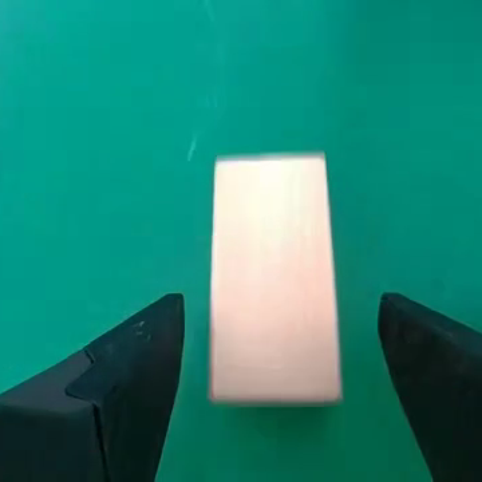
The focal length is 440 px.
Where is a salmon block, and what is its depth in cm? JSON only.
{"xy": [275, 336], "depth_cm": 9.9}
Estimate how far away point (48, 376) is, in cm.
6.5
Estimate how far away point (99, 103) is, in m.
0.17
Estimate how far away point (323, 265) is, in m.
0.10
